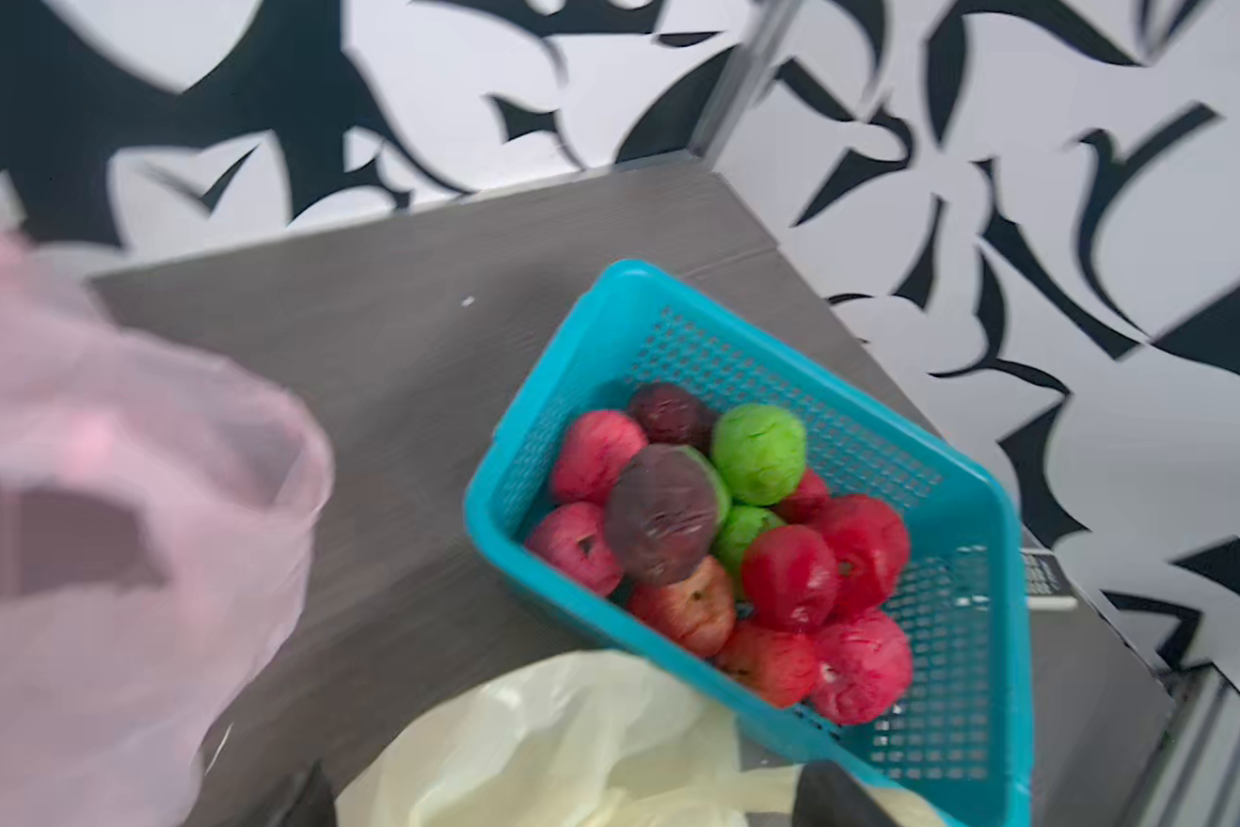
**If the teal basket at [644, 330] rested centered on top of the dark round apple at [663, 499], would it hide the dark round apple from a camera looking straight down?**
yes

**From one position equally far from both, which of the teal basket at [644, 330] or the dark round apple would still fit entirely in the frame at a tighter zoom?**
the dark round apple

